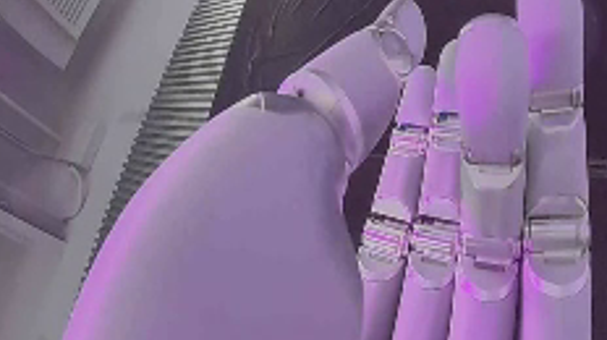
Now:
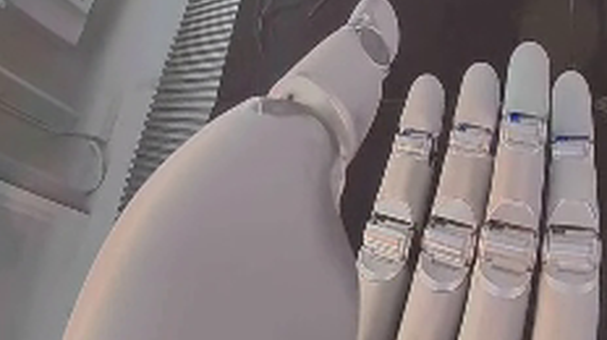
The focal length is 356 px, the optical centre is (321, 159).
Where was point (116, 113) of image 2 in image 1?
[99, 143]
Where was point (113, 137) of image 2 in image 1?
[95, 166]
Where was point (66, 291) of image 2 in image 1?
[38, 316]
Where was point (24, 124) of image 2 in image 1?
[7, 142]
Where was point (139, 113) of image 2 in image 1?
[123, 146]
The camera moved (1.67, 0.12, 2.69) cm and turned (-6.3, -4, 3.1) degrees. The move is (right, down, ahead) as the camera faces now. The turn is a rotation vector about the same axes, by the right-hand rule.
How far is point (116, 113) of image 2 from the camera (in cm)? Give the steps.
Same point in image 1: (99, 143)
Lens distortion: too large to triangulate
Depth by eye ≈ 126.2 cm
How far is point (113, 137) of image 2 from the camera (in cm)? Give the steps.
Same point in image 1: (95, 166)
Lens distortion: too large to triangulate
Depth by eye ≈ 123.6 cm
